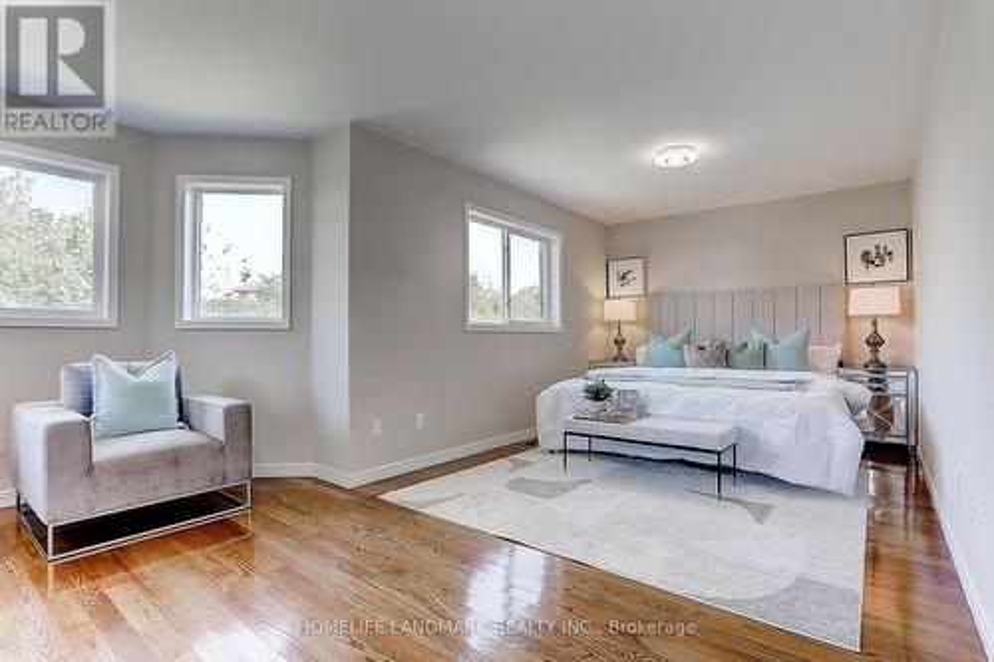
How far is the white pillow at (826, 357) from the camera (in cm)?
471.1
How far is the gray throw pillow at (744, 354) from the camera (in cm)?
472.3
